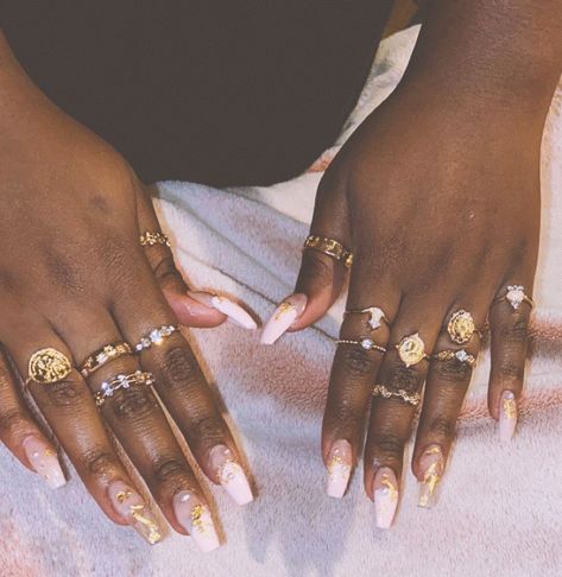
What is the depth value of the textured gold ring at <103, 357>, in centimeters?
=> Roughly 41.8 centimeters
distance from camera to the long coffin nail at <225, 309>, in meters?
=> Roughly 0.439 meters
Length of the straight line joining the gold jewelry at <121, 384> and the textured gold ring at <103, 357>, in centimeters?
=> Roughly 1.1 centimeters
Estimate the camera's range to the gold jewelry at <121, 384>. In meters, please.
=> Roughly 0.418 meters
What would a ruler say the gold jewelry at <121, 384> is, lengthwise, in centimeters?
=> Roughly 2.0 centimeters
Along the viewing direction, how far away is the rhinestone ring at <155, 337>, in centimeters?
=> Roughly 42.4 centimeters
